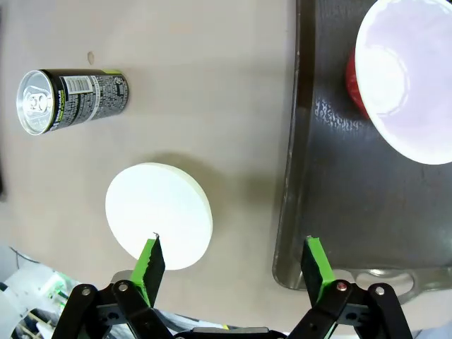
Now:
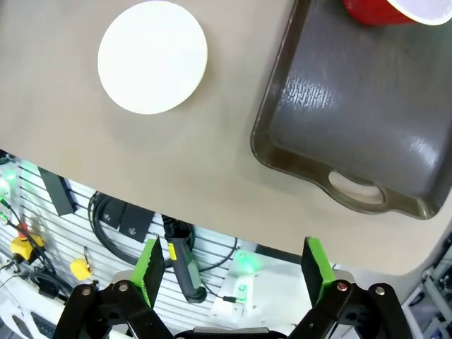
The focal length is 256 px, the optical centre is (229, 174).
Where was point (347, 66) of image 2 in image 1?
[364, 172]
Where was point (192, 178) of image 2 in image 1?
[227, 295]
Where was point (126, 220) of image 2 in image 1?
hidden
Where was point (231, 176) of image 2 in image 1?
[263, 291]
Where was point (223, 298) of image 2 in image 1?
out of view
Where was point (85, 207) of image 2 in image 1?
hidden
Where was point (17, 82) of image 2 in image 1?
[43, 215]
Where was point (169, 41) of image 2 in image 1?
[168, 202]
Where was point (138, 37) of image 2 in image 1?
[138, 201]
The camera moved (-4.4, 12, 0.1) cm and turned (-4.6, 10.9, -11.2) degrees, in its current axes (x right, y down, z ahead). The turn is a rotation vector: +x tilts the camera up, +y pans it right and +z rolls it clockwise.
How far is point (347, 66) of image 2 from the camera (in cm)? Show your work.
Same point in image 1: (364, 172)
Lens distortion: too large to triangulate
Depth ≈ 24.5 cm
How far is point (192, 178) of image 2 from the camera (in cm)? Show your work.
Same point in image 1: (227, 295)
Lens distortion: too large to triangulate
Depth ≈ 31.2 cm
